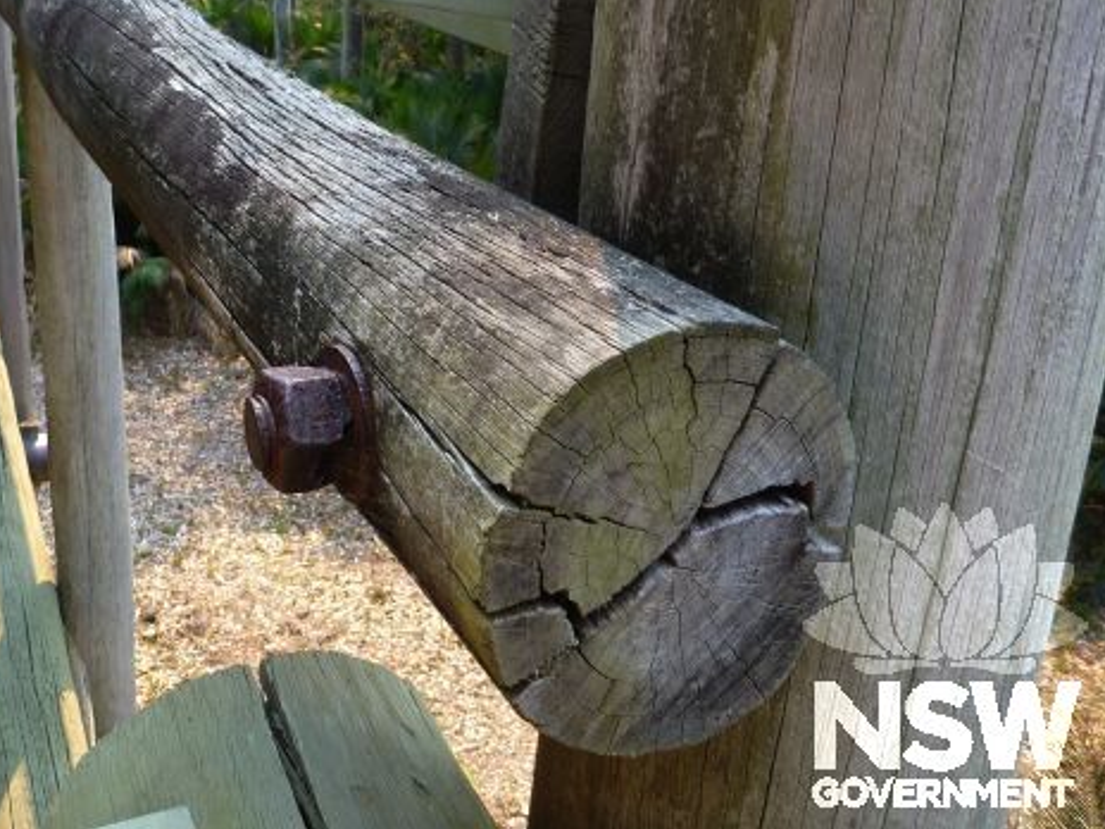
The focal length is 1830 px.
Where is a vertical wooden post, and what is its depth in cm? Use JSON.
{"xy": [84, 406], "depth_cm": 256.7}
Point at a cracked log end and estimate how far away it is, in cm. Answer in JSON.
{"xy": [477, 363], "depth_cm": 78.2}
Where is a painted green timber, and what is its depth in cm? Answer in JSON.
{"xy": [1, 572], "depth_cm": 257.5}
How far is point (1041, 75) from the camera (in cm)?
81.5
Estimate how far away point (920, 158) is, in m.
0.824
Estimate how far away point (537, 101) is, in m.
1.037
